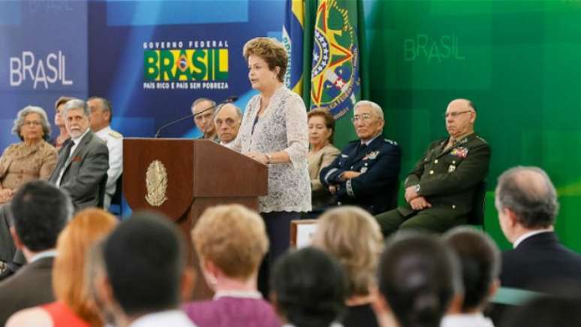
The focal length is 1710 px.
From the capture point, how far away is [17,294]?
483 cm

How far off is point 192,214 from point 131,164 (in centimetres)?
54

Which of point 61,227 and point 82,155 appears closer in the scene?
point 61,227

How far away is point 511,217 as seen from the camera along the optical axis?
590cm

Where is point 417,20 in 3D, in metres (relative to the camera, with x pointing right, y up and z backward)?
(0.96, 1.08, -12.90)

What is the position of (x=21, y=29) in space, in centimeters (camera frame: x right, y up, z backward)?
(-254, 126, -1614)

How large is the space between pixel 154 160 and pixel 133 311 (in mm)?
5449

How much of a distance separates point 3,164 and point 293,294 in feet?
31.0

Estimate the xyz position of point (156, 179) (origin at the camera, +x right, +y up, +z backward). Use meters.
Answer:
(-0.66, -0.08, -8.38)

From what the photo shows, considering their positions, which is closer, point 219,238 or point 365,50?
point 219,238

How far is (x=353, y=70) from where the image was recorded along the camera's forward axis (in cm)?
1264

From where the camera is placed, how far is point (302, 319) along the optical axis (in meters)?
3.46

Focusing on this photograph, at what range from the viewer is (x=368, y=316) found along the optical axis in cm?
484

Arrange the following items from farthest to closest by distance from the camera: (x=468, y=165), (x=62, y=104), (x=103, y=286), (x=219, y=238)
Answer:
(x=62, y=104) → (x=468, y=165) → (x=219, y=238) → (x=103, y=286)

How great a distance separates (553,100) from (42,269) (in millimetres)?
7416

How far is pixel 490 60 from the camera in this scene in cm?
1230

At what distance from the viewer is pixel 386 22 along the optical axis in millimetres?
13194

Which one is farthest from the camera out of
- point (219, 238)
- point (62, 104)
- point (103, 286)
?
point (62, 104)

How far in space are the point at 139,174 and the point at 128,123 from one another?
677cm

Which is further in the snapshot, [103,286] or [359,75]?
[359,75]

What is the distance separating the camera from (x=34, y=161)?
1244 cm

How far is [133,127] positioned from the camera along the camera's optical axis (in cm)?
1522

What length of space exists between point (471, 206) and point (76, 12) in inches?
232
